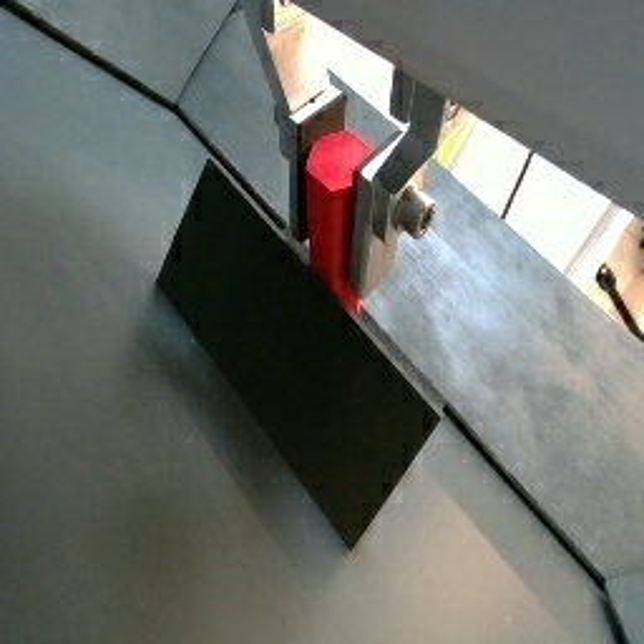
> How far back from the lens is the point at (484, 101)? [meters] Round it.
approx. 0.06 m
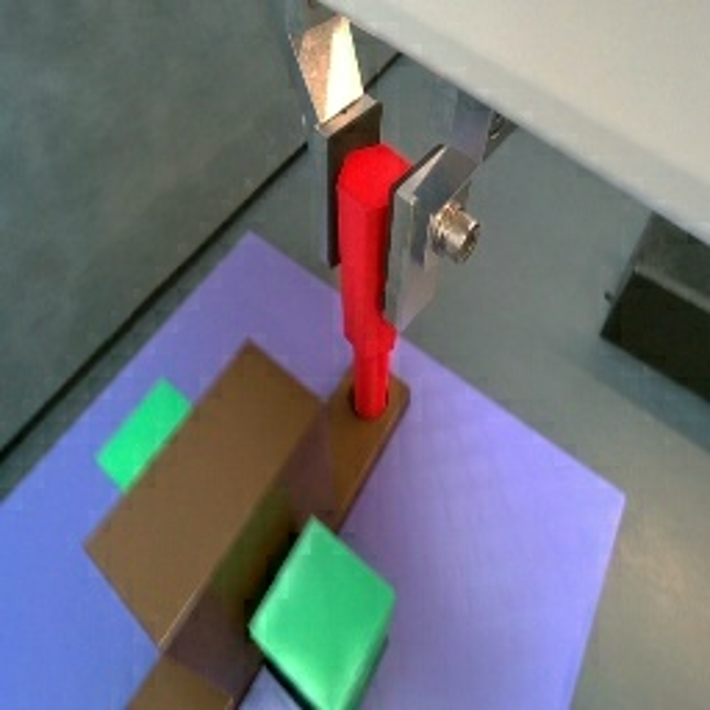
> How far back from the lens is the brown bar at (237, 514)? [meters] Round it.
approx. 0.11 m
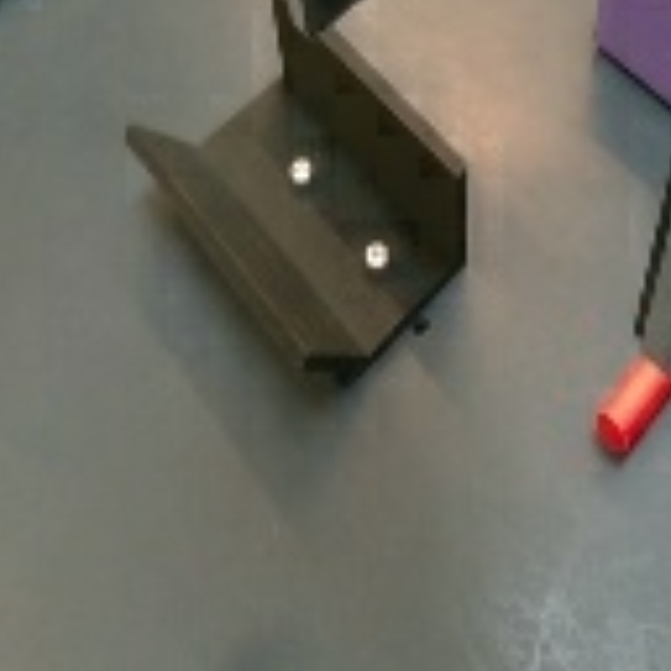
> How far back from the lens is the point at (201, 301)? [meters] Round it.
approx. 0.36 m
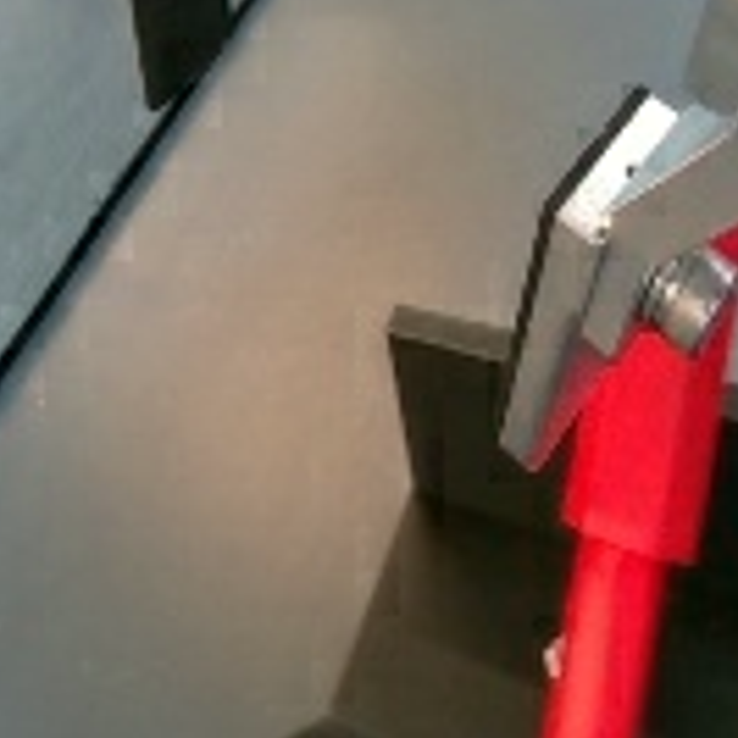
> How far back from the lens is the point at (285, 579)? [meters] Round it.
approx. 0.22 m
